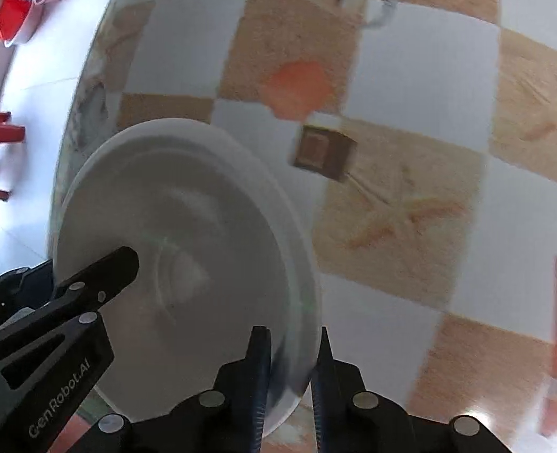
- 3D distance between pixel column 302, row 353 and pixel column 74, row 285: 0.09 m
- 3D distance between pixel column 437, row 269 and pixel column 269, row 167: 0.08 m
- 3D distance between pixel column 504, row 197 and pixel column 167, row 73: 0.17 m
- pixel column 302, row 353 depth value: 0.09 m
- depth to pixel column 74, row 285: 0.11 m
